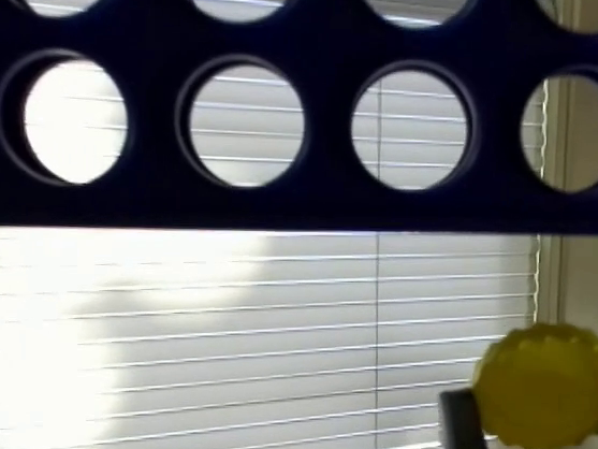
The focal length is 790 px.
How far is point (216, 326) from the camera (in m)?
0.67
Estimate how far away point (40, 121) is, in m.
0.59
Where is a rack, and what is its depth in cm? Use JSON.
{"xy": [318, 211], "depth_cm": 16.6}
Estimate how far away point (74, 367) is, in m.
0.63
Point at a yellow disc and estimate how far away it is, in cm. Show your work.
Pixel: (549, 382)
Opposite edges: (530, 324), (566, 446)
Size in the image = √((566 − 530)² + (446 − 324)²) = 127 px
True size ≈ 2.8 cm
Distance from the camera = focal length × true size ÷ size in the image = 790 × 2.8 ÷ 127 = 17.4 cm
